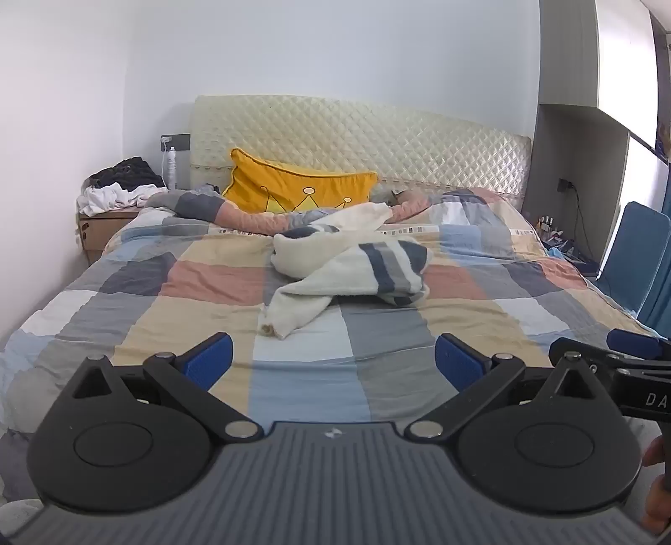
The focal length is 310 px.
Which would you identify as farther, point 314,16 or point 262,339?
point 314,16

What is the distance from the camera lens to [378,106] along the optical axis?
1443 mm

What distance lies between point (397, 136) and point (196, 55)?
1207mm

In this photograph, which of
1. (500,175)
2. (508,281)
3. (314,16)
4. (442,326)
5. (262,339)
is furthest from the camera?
(500,175)

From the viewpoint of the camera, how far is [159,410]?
61 millimetres

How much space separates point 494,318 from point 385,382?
36.9cm

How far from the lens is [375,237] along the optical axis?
0.836 m

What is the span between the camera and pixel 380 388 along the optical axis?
0.491m

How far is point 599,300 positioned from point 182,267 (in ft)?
4.408

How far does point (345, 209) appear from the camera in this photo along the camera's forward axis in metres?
1.093

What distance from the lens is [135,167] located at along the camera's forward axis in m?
1.415

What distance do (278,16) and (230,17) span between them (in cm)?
27.4

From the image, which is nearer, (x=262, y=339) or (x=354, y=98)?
(x=262, y=339)

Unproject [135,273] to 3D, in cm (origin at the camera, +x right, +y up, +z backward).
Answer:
(-54.9, -2.0, -73.4)

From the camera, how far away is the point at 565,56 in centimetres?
114.6

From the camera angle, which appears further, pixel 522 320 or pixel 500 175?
pixel 500 175

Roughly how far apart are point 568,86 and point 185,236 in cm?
203.4

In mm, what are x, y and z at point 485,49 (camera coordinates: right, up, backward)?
(889, 1294, -1410)

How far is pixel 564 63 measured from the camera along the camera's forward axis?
1.167 meters

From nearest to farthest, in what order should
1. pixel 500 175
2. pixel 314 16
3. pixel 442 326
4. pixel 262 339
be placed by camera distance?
pixel 262 339
pixel 442 326
pixel 314 16
pixel 500 175

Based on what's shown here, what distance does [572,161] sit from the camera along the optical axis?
161.1 centimetres

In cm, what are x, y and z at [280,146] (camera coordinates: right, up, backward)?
(-28.1, 58.7, -147.0)

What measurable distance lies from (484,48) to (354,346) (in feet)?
6.138
